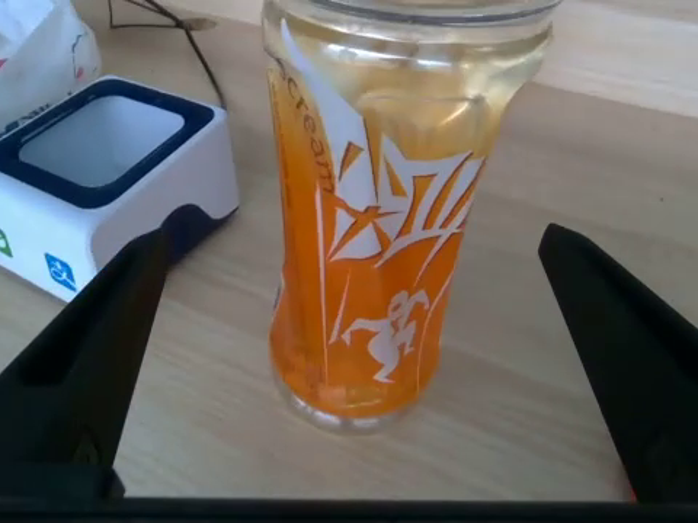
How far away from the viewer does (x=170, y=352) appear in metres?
0.212

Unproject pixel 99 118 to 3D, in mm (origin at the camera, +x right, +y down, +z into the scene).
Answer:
(-129, -74, 239)

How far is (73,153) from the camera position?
0.221 meters

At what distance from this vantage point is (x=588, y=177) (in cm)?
33.0

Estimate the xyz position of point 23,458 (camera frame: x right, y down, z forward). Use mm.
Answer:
(-42, 26, 60)

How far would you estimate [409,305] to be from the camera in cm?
14.8

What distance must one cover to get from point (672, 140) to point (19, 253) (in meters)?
0.438

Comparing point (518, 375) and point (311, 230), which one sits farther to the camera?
point (518, 375)

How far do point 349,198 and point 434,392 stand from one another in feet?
0.403

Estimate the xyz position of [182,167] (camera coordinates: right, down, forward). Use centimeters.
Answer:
(-7.6, -4.3, 21.5)

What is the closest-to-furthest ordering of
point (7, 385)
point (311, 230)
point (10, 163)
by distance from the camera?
point (7, 385) < point (311, 230) < point (10, 163)

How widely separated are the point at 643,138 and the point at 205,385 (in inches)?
14.18

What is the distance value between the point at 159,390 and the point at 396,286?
0.121 m

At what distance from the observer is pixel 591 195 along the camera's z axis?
0.316m

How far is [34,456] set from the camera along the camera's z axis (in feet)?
0.200

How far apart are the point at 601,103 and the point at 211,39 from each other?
37.7 centimetres

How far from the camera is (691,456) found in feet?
0.250

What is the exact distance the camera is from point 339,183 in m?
0.114

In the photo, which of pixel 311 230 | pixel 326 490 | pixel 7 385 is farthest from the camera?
pixel 326 490

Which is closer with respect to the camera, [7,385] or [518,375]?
[7,385]

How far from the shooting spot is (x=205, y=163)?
232 millimetres

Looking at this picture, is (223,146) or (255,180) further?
(255,180)

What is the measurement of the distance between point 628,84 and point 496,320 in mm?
314
